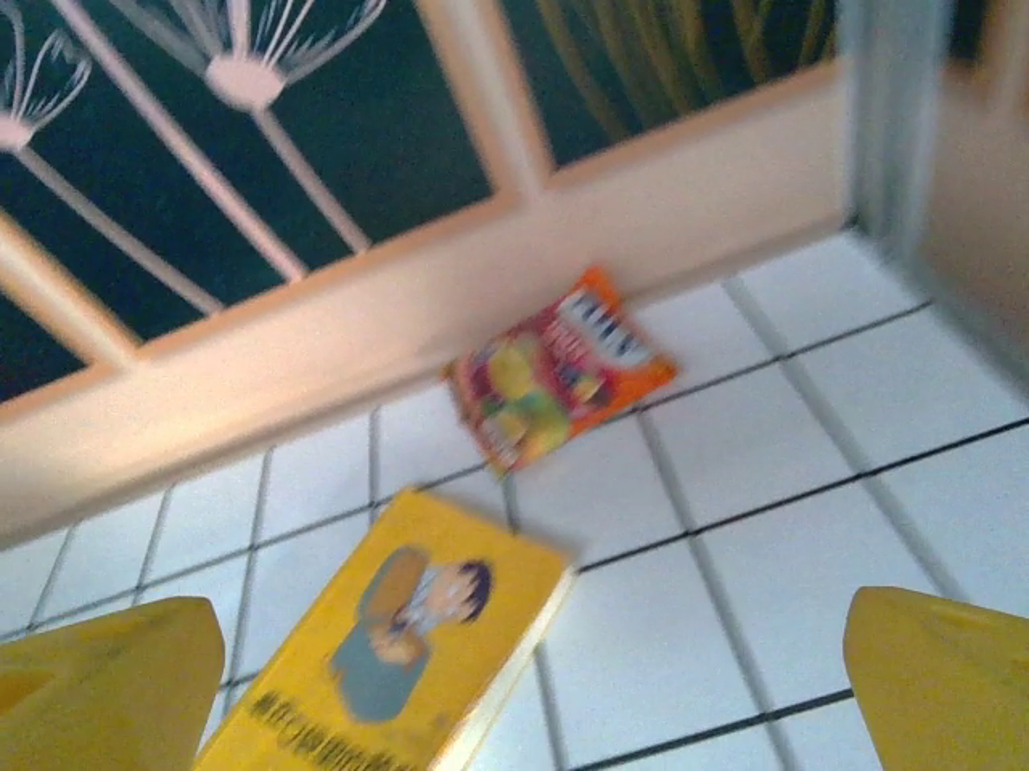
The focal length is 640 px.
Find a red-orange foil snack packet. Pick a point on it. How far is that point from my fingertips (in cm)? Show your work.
Where the fingertips would meet: at (528, 626), depth ≈ 9.3 cm
Red-orange foil snack packet: at (555, 370), depth ≈ 43.7 cm
Forward = object depth - fingertip depth = 43.7 - 9.3 = 34.4 cm
Right of the fingertips ≈ 2.6 cm
Down from the fingertips ≈ -5.0 cm
Distance = √(forward² + right² + down²) = √(34.4² + 2.6² + (-5.0)²) = 34.9 cm
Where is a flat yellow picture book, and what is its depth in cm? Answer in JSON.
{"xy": [402, 643], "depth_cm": 35.8}
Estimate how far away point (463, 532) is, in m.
0.395
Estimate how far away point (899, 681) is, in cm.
8.0
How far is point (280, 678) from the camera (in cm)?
37.1
